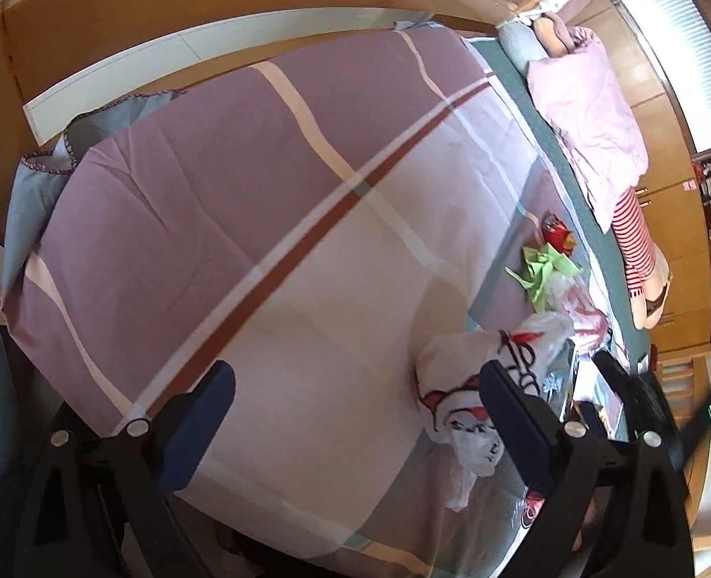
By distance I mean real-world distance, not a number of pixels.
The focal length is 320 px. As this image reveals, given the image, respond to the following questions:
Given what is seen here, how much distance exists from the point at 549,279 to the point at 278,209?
30.7cm

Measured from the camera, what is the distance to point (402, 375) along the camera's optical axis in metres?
0.21

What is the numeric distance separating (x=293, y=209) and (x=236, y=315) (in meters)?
0.07

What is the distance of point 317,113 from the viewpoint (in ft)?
0.65

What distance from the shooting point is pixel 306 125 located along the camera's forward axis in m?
0.19

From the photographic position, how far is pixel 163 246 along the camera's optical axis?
13.4 cm

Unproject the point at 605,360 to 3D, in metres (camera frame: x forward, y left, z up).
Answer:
(0.197, -0.209, -0.062)

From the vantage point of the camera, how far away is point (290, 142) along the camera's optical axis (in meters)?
0.18

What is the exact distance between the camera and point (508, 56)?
1.856 feet

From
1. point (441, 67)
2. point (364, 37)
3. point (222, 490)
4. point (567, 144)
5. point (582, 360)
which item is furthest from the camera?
point (567, 144)

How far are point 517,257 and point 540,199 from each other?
6.28 inches

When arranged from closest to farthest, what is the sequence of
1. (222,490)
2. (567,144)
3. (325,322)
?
(222,490) → (325,322) → (567,144)

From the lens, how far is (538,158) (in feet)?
1.47

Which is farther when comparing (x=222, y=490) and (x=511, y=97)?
(x=511, y=97)

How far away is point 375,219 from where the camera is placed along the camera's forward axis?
0.22 m

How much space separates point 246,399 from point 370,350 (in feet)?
0.27

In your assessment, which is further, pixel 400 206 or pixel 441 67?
pixel 441 67

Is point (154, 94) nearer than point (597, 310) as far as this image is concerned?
Yes

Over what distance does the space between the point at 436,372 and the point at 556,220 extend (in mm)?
354

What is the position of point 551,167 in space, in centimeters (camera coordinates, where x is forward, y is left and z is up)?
(48.9, -38.1, 23.2)

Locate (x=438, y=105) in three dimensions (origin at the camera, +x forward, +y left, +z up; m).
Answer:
(0.298, -0.093, 0.202)

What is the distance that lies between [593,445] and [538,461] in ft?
0.05

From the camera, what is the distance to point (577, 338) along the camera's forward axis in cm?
35.1
